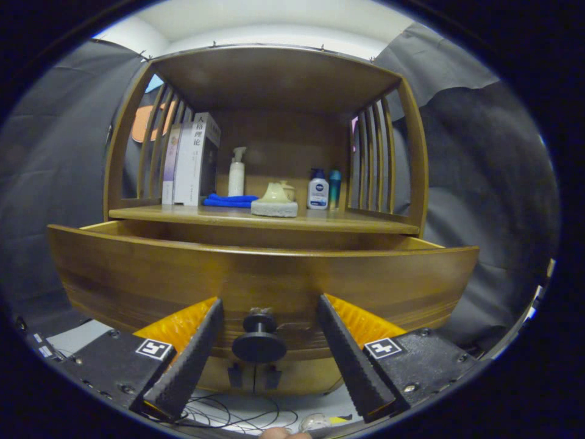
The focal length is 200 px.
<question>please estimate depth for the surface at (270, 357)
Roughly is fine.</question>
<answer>10 centimetres</answer>
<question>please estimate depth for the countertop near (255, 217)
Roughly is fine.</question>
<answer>27 centimetres</answer>
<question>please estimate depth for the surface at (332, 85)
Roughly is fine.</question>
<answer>38 centimetres</answer>
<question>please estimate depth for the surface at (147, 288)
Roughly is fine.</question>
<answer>13 centimetres</answer>
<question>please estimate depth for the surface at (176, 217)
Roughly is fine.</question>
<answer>24 centimetres</answer>
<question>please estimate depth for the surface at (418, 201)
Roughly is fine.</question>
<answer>30 centimetres</answer>
